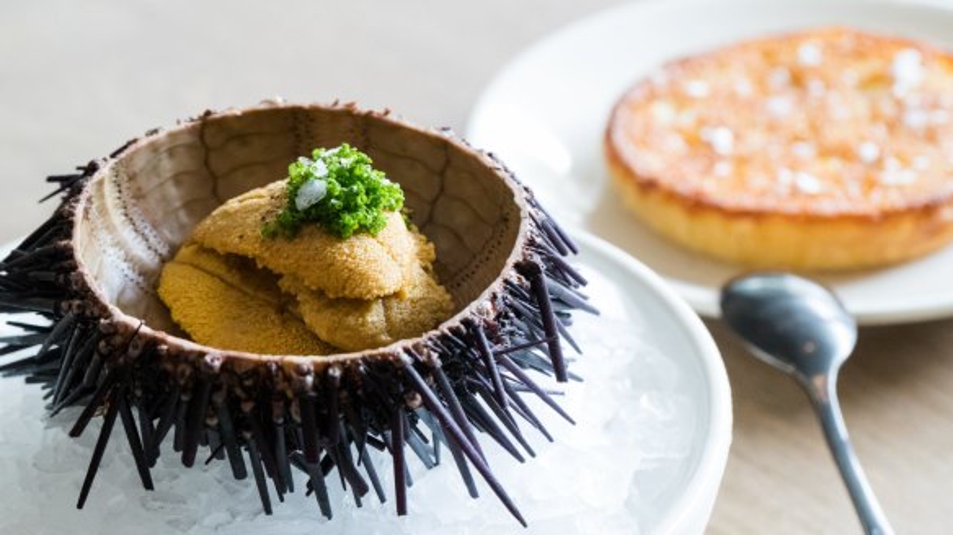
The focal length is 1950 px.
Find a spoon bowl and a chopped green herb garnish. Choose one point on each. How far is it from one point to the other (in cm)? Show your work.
Spoon bowl: pixel (790, 322), depth: about 41.7 cm
Chopped green herb garnish: pixel (335, 194), depth: about 32.7 cm
Offset across the image: about 9.4 cm
Depth offset = 41.7 - 32.7 = 9.0 cm
Straight-line distance = sqrt(offset across the image^2 + depth offset^2) = sqrt(9.4^2 + 9.0^2) = 13.0 cm
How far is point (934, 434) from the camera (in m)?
0.41
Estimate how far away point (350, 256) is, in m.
0.33
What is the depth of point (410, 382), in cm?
30.1
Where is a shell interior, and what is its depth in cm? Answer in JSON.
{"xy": [261, 155], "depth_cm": 36.5}
